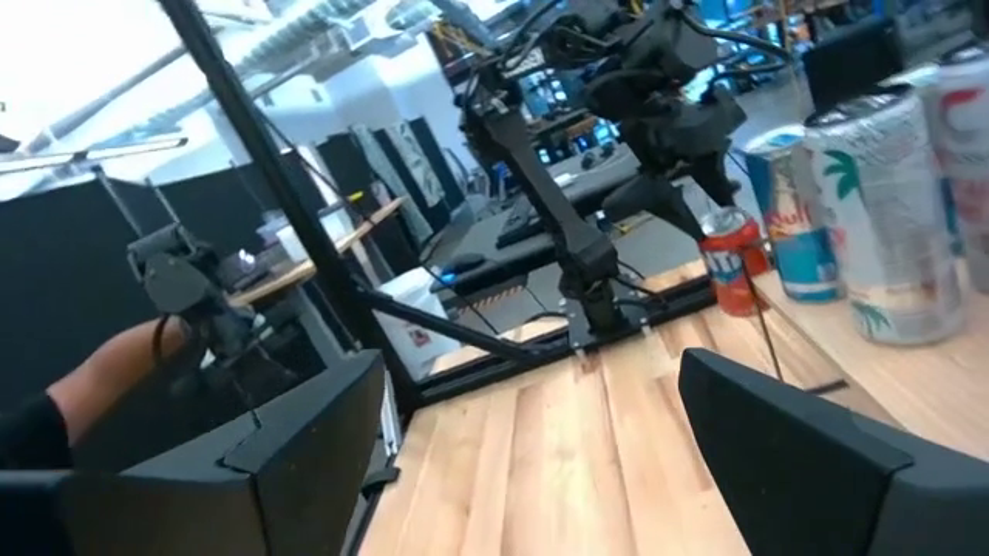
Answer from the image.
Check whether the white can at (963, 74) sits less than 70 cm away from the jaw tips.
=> Yes
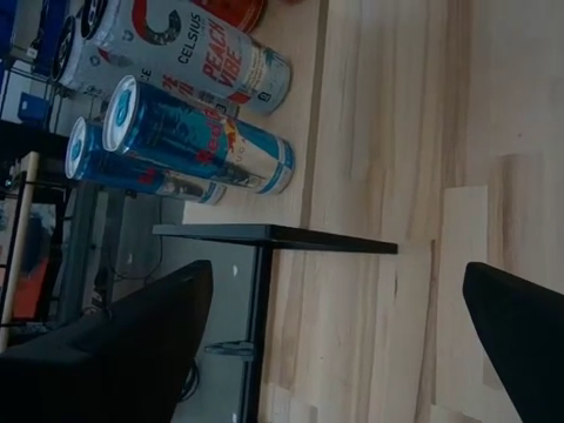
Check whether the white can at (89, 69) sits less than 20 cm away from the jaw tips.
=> No
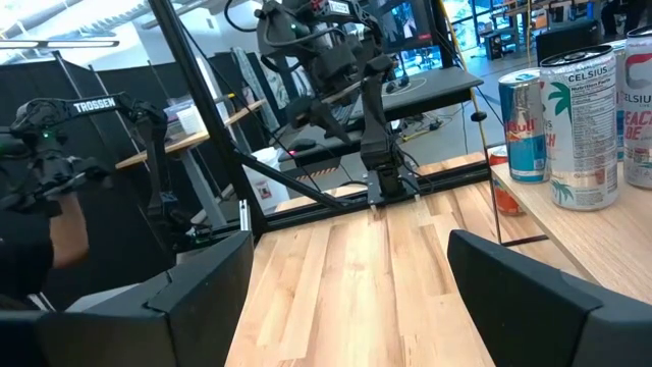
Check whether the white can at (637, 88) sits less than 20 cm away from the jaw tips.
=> No
